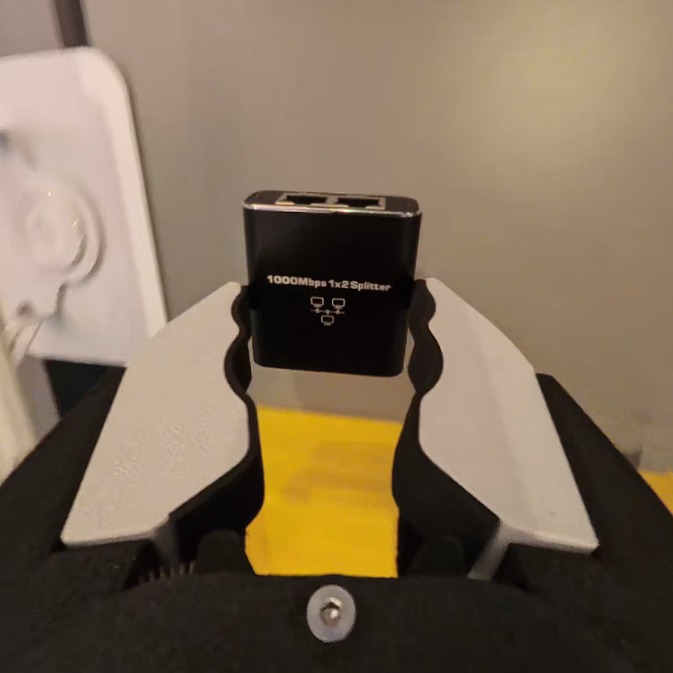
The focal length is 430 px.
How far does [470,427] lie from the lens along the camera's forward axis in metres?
0.08

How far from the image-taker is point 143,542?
0.06 meters

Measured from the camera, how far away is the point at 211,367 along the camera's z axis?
3.60 inches

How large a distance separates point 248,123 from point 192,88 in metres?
0.04

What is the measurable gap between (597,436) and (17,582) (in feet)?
0.30

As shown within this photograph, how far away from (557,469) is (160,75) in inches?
12.16

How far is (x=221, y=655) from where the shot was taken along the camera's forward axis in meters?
0.05

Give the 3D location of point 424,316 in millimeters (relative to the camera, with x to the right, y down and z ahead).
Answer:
(23, -6, 113)

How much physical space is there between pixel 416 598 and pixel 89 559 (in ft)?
0.14

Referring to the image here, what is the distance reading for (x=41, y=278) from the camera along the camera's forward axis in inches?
13.53

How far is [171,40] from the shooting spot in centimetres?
25.5

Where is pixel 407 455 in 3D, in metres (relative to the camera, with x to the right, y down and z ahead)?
(0.013, 0.021, 0.077)

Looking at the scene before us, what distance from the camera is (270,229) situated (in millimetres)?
123

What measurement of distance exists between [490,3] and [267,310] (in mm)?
203

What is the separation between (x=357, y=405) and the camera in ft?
1.06

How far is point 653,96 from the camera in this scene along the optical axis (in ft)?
0.68

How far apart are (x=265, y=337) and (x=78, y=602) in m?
0.09

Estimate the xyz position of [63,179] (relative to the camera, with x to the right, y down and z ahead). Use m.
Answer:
(-0.198, -0.115, 0.303)
